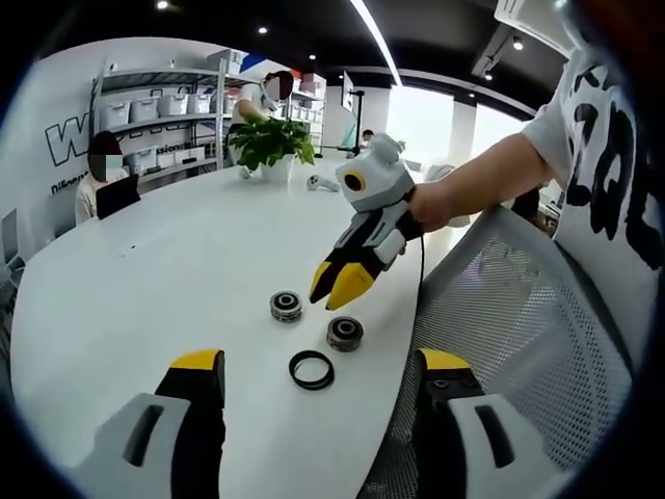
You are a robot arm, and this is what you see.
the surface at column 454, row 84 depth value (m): 3.150
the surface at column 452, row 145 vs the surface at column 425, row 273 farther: surface at column 452, row 145
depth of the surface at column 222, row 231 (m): 0.469
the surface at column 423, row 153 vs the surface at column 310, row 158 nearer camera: surface at column 310, row 158
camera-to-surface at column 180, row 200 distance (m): 0.667
